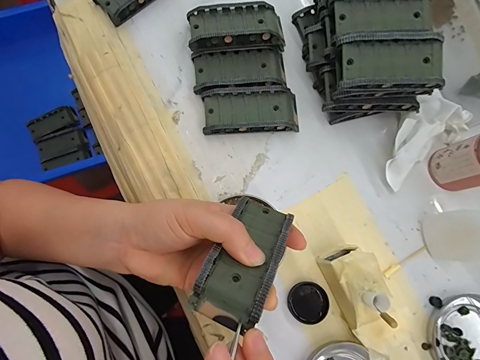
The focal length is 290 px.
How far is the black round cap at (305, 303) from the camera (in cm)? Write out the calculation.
Edges: (308, 281), (308, 325)
Actual span ≈ 4.0 cm
Apparent span = 325 − 281 = 44 px
Depth = focal length × actual span / apparent span = 290 × 4.0 / 44 = 26.4 cm
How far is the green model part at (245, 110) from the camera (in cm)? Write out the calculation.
Edges: (204, 111), (296, 108)
Actual span ≈ 9.4 cm
Apparent span = √((296 − 204)² + (111 − 108)²) = 92 px
Depth = focal length × actual span / apparent span = 290 × 9.4 / 92 = 29.6 cm
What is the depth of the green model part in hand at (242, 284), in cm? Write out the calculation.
Edges: (269, 205), (217, 323)
Actual span ≈ 8.8 cm
Apparent span = √((269 − 217)² + (323 − 205)²) = 129 px
Depth = focal length × actual span / apparent span = 290 × 8.8 / 129 = 19.8 cm
